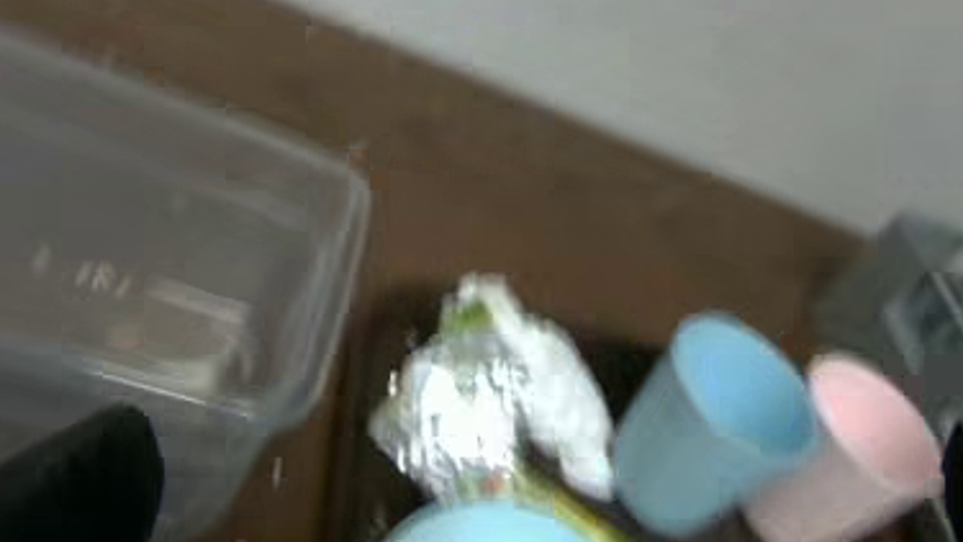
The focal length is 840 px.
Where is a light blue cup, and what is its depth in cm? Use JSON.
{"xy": [684, 455], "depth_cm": 36.3}
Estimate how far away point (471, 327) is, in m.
0.369
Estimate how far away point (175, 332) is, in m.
0.351
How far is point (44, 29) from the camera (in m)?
0.471
